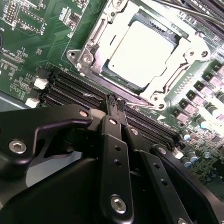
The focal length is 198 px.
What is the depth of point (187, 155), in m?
0.213
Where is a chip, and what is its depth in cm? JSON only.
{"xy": [139, 52], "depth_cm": 15.4}
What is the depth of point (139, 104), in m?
0.185
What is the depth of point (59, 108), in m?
0.108
